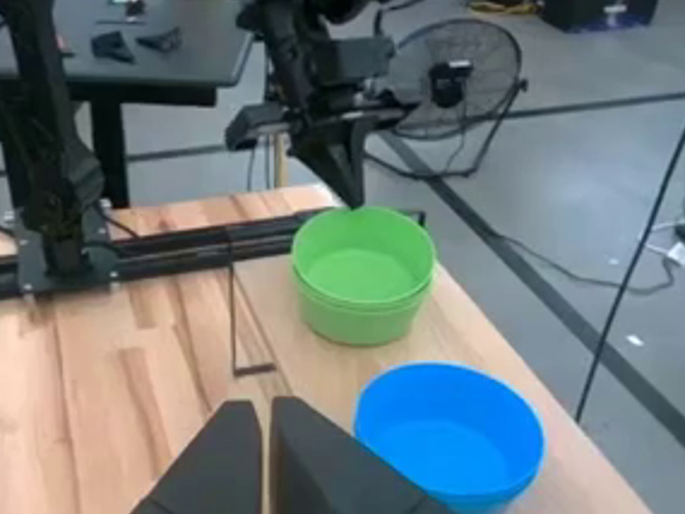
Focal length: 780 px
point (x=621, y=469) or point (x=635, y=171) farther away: point (x=635, y=171)
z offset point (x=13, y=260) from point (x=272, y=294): 23 cm
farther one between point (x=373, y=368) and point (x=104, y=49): point (x=104, y=49)
